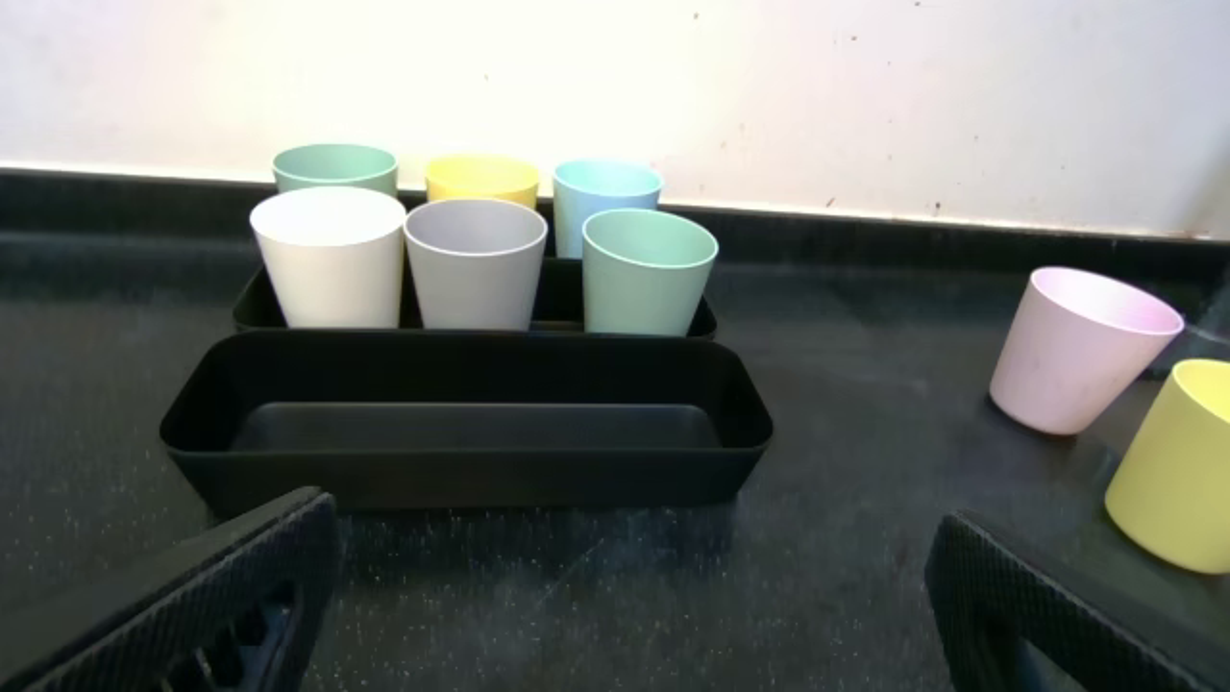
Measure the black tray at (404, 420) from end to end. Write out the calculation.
Physical size ≈ 26.0 cm
Edges: (162, 424), (765, 411)
Size in the image = √((765 − 162)² + (424 − 411)²) = 603 px
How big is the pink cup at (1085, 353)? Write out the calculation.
Physical size ≈ 10.0 cm
Edges: (1054, 434), (1114, 282)
Size in the image = √((1114 − 1054)² + (434 − 282)²) = 163 px
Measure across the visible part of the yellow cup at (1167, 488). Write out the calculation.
Physical size ≈ 8.9 cm
Edges: (1167, 379), (1167, 560)
Size in the image = 560 − 379 = 181 px
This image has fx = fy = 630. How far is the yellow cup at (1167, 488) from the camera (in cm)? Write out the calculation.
Depth = focal length × physical size ÷ size in the image = 630 × 8.9 ÷ 181 = 31.0 cm
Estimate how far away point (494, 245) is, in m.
0.358
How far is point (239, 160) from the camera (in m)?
0.446
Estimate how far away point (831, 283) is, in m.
0.530
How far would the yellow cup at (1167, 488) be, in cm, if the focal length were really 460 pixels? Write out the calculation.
Depth = focal length × physical size ÷ size in the image = 460 × 8.9 ÷ 181 = 22.6 cm
